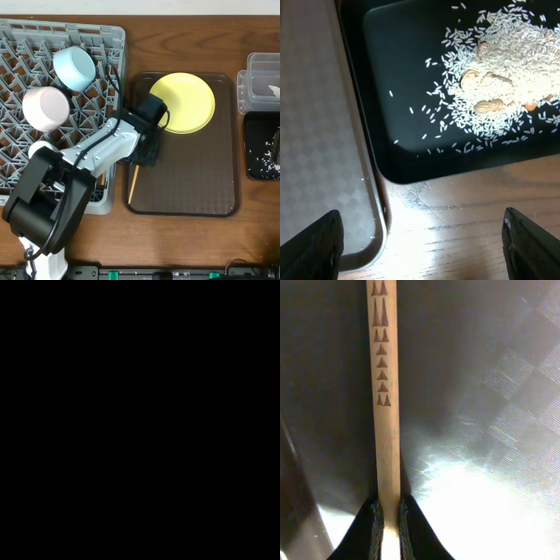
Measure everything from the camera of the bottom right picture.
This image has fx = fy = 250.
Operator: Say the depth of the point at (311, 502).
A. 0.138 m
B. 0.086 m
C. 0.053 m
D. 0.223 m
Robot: B
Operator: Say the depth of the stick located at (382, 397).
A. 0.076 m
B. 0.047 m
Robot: A
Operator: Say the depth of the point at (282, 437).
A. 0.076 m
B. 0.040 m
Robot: A
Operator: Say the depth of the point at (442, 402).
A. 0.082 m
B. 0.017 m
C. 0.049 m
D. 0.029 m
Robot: A
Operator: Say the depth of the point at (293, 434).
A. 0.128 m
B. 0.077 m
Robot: B
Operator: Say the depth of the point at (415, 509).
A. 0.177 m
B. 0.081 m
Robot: B
